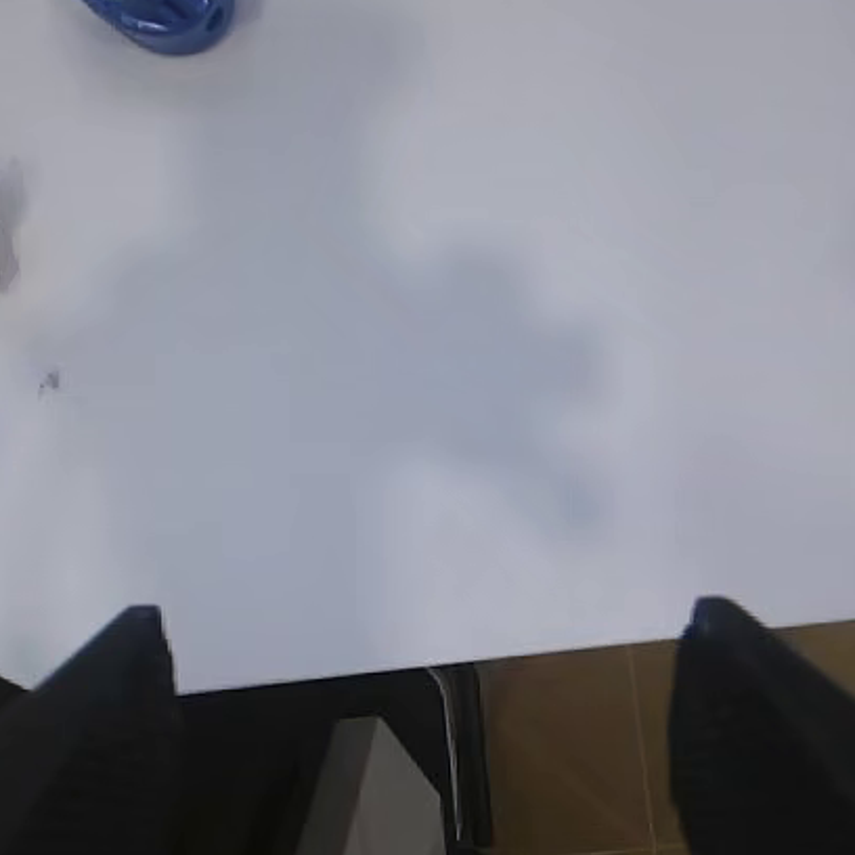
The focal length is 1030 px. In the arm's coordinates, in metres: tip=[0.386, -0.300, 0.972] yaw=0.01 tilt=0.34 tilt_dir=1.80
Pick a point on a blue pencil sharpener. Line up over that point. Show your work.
Blue pencil sharpener: at (168, 3)
Spot straight below the gripper: (452, 439)
Offset right in the picture ≈ -0.080 m
Offset up in the picture ≈ 0.124 m
Picture right, in the arm's axes = (cos(yaw), sin(yaw)) = (cos(0.01), sin(0.01)) = (1.000, 0.010)
Picture up, in the arm's axes = (-sin(yaw), cos(yaw)) = (-0.010, 1.000)
Move = offset right · picture right + offset up · picture up = -0.080 · (1.000, 0.010) + 0.124 · (-0.010, 1.000) = (-0.081, 0.123) m
New position = tip + move = (0.386, -0.300) + (-0.081, 0.123) = (0.305, -0.177) m
Distance to move = √((-0.081)² + 0.123²) = 0.147 m
Lined up already (within 0.02 m)? 0.147 ≥ 0.02, so no
